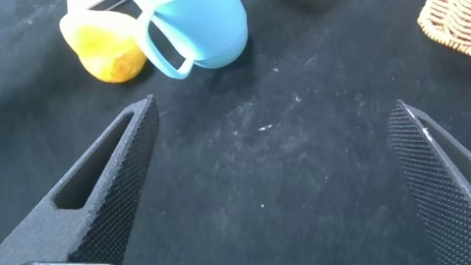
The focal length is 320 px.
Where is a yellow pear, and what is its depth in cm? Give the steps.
Position in the image: (97, 32)
Opposite edges: (93, 10), (113, 82)
Size in pixels = sqrt((113 - 93)^2 + (82 - 10)^2) = 75 px
True size ≈ 7.0 cm
Depth = focal length * true size / size in pixels = 320 * 7.0 / 75 = 29.9 cm
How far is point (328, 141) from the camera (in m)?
0.244
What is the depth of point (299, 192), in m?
0.235
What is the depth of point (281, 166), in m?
0.248
